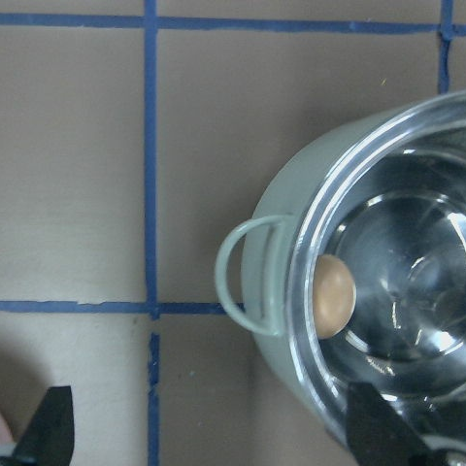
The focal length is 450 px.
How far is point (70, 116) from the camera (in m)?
0.369
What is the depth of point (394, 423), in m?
0.118
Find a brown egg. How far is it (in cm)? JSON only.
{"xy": [334, 282], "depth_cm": 30.7}
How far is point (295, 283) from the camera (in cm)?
25.0
